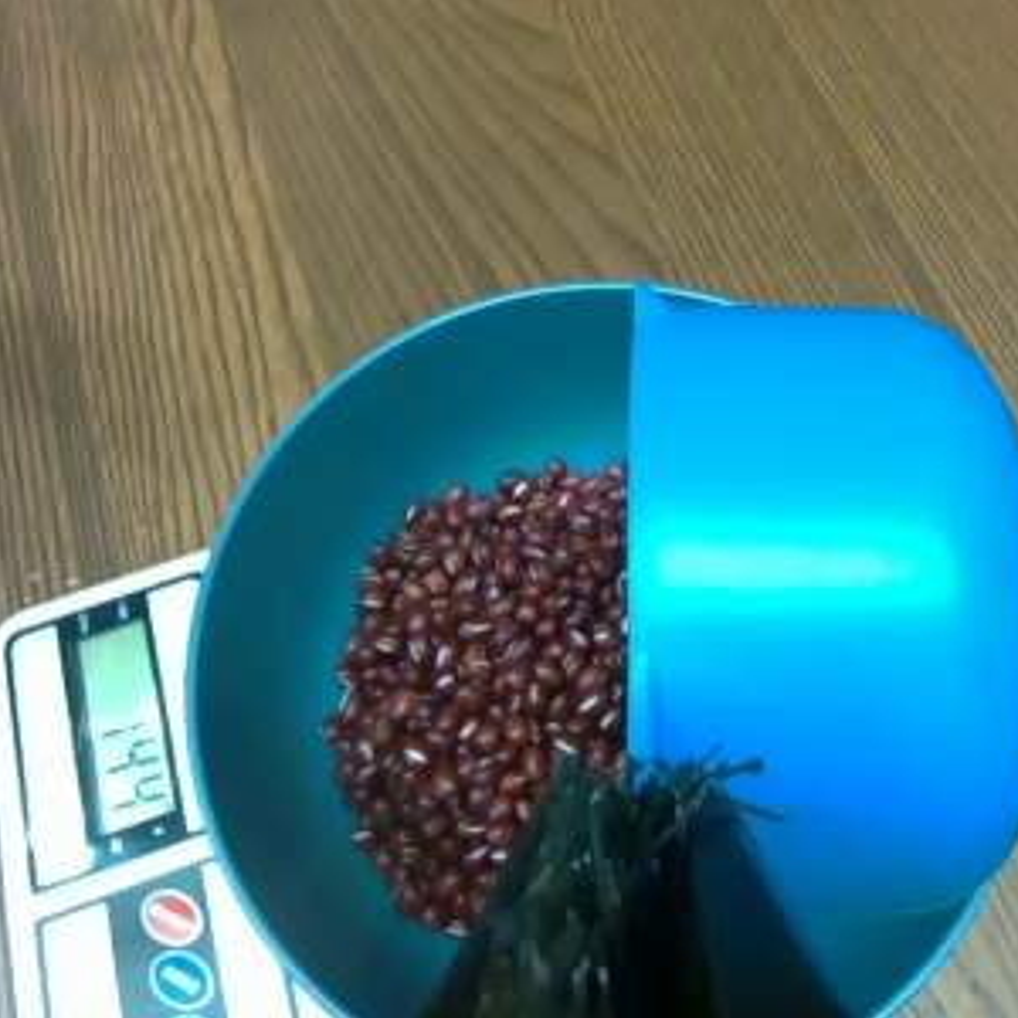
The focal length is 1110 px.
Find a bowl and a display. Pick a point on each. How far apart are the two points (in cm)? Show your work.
Bowl: pixel (490, 391), depth ~ 27.2 cm
Display: pixel (127, 758), depth ~ 28.1 cm
Difference in the image plane ~ 13.3 cm
Depth difference = 28.1 - 27.2 = 0.9 cm
Total distance = sqrt(difference in the image plane**2 + depth difference**2) = sqrt(13.3**2 + 0.9**2) = 13.3 cm
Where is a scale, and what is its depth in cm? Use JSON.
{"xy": [144, 962], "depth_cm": 25.9}
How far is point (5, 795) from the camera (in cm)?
27.5
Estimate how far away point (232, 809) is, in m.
0.20
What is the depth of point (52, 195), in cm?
37.4
